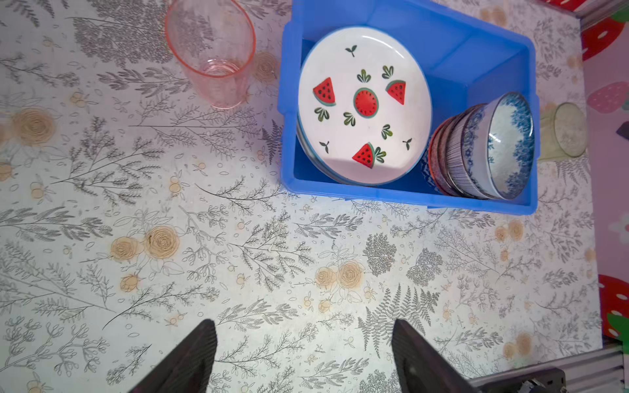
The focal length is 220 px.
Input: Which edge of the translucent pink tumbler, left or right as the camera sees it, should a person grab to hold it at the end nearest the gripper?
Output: right
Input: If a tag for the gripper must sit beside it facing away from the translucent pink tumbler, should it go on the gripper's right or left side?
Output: right
